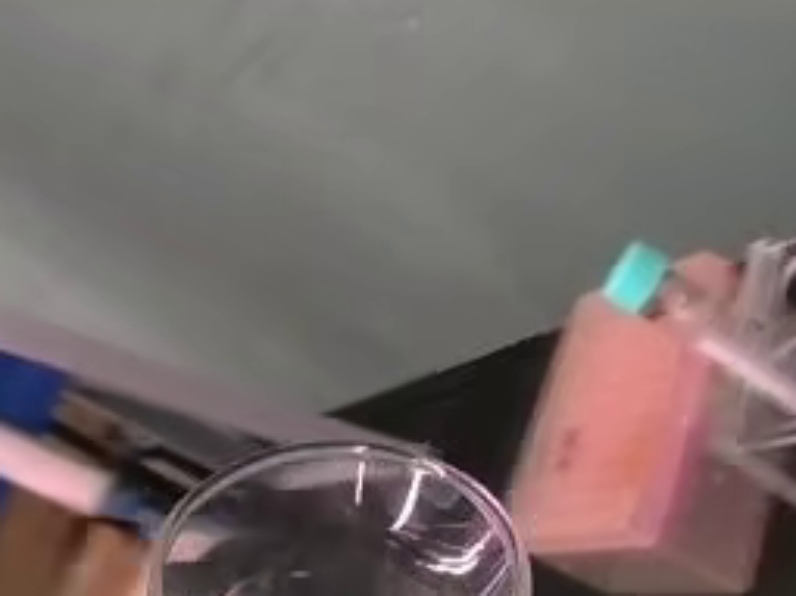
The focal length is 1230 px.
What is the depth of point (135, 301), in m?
1.646
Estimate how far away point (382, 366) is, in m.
1.524
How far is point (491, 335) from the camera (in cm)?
134.1
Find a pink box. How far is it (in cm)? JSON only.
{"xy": [622, 500], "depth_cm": 43.3}
